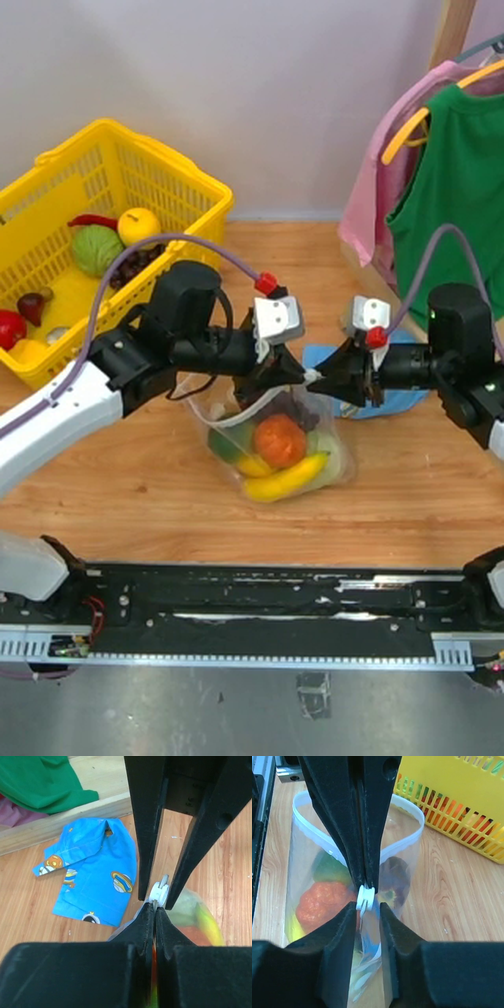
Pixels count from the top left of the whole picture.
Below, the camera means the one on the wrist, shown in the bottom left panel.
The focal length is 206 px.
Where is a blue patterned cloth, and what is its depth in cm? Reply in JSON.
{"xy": [89, 871], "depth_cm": 41.8}
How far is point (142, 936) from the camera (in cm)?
8.8
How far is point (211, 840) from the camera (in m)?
0.12
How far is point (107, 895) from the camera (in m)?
0.40
